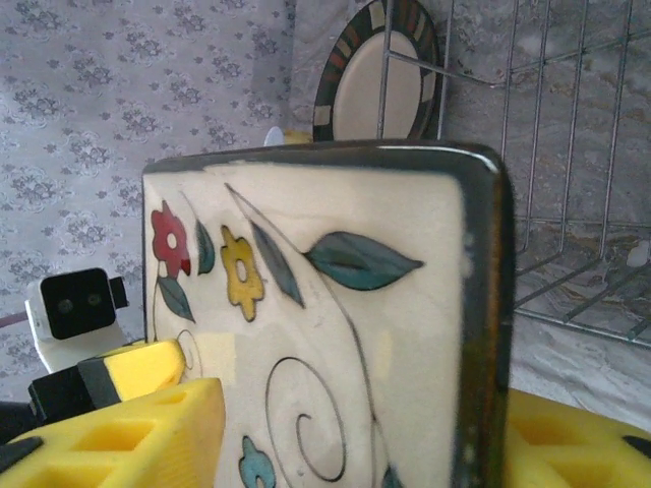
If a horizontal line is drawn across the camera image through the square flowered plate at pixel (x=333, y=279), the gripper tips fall below it.
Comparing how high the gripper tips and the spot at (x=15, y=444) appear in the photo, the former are higher.
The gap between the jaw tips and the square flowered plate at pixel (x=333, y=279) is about 1.3 in.
